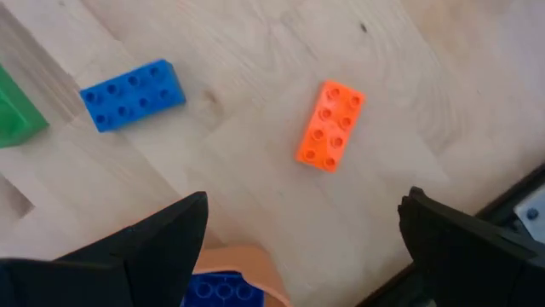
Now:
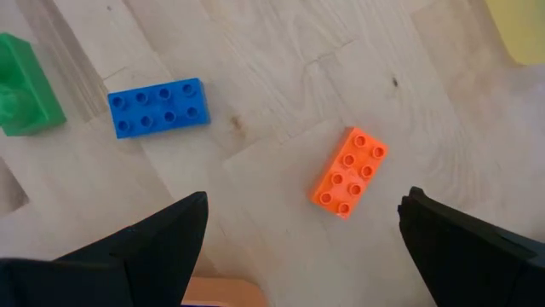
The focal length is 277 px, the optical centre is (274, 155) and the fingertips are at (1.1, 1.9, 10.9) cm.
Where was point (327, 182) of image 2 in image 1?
[309, 139]
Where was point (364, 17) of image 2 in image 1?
out of view
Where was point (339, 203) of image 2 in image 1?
[324, 158]
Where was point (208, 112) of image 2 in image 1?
[181, 91]
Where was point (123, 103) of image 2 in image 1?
[95, 98]
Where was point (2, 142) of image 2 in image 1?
out of view
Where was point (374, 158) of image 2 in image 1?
[351, 108]
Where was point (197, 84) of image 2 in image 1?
[164, 66]
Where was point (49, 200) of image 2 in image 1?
[52, 203]
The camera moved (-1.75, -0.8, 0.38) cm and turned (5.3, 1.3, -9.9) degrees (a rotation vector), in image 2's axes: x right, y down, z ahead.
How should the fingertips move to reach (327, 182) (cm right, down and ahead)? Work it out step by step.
In image 1: (309, 139)
Lens distortion: small
Without the rotation = (309, 139) rotated by (-5.3, -1.3, 9.9) degrees = (303, 170)
Parallax in x = 303 − 327 = -24 px
Pixels from centre = 303 − 274 = 29 px
Depth = (focal length × move right − pixels from centre × move ahead) / parallax = (277 × (-1.75) − 29 × 0.38) / (-24) = (-484.75 − 11.02) / (-24) = -495.77 / (-24) = 20.7 cm
Right of the camera = (x − centre x) × depth / focal length = (327 − 274) × 20.7 / 277 = 4.0 cm
Down from the camera = (y − centre y) × depth / focal length = (182 − 155) × 20.7 / 277 = 2.0 cm
From the fingertips = (right, down, depth) − fingertips = (4.0, 2.0, 20.7) − (1.1, 1.9, 10.9) = (2.9, 0.1, 9.8) cm
Is that point where the fingertips would close? no
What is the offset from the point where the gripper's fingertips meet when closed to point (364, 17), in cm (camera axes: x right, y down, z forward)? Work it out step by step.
In image 1: out of view, so can't triangulate
Depth by eye ≈ 20.9 cm
Right of the camera = (x − centre x) × depth / focal length = (364 − 274) × 20.9 / 277 = 6.8 cm
Down from the camera = (y − centre y) × depth / focal length = (17 − 155) × 20.9 / 277 = -10.4 cm
From the fingertips = (right, down, depth) − fingertips = (6.8, -10.4, 20.9) − (1.1, 1.9, 10.9) = (5.7, -12.3, 10.0) cm
Is that point where the fingertips would close? no
